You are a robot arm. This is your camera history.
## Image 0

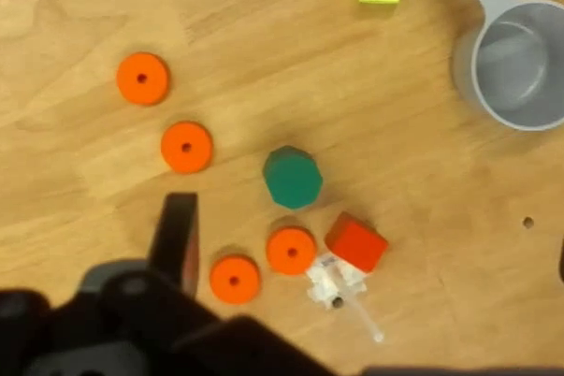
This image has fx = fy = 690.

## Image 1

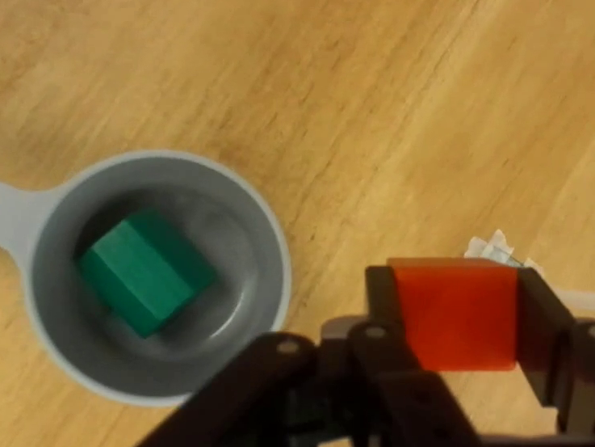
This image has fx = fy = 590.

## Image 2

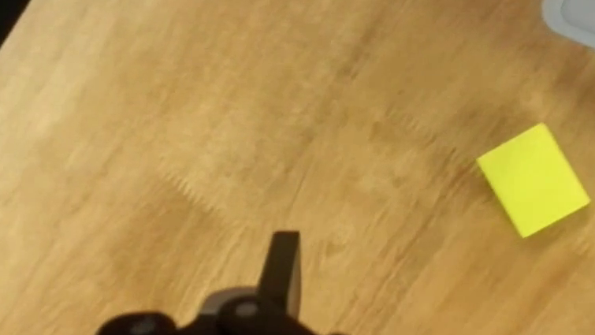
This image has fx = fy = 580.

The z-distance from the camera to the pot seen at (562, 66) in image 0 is 49 centimeters.
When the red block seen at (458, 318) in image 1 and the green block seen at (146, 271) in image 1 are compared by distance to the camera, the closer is the red block.
